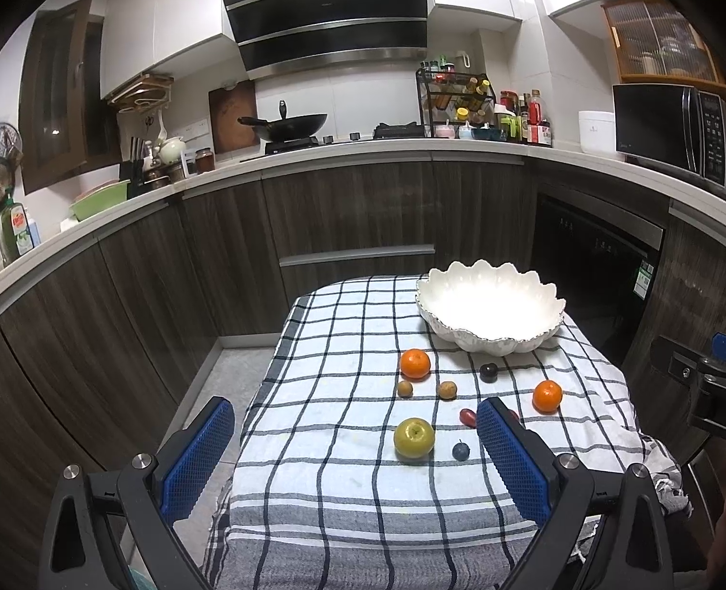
Estimate how far from the lens the wok at (291, 123) is. Answer: The camera is 39.9 inches from the wok at (291, 123).
Would you say the blueberry at (460, 451) lies more than 20 inches from where the camera is? Return a boolean. Answer: False
Which sits in front relative to the camera, the spice rack at (455, 100) or the green apple at (414, 439)? Answer: That's the green apple.
What distance separates the white scalloped bowl at (491, 311) from the camera? Answer: 21.8 inches.
Figure out whether the surface at (175, 298) or the checked cloth at (339, 469) is nearer the camera. Answer: The checked cloth at (339, 469) is the nearer one.
Tell which is farther away: the surface at (491, 372) or the surface at (366, 230). Answer: I think the surface at (366, 230).
How much extra depth does the kitchen counter at (359, 152) have over the surface at (588, 307)? Answer: The kitchen counter at (359, 152) sits 7.4 inches further back.
